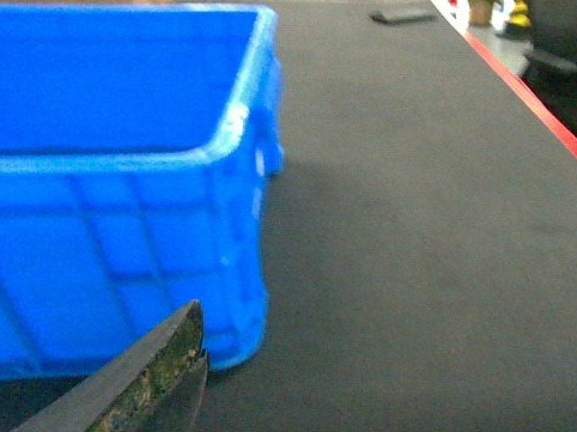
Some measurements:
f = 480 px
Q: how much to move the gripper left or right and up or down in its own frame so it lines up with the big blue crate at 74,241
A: left 16.2 centimetres and down 7.4 centimetres
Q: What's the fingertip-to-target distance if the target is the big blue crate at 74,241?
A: 22.1 centimetres
